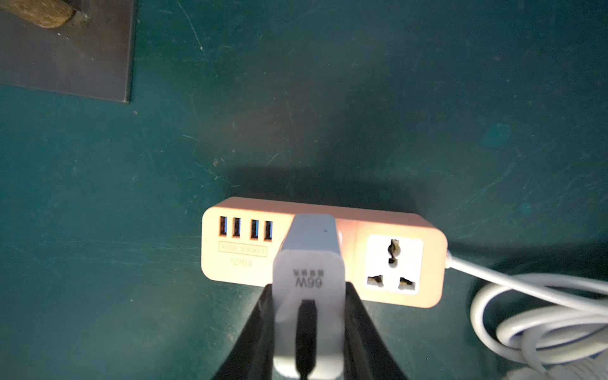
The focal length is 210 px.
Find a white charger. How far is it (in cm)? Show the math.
Location: (309, 281)
Opposite edges: (272, 296), (345, 296)
Span in pixels = 345 - 272 = 73 px
Actual span ~ 2.6 cm
Depth = focal length * actual span / span in pixels = 210 * 2.6 / 73 = 7.5 cm
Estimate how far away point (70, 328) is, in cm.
19.3
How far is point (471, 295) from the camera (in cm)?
15.8
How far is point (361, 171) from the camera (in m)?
0.16
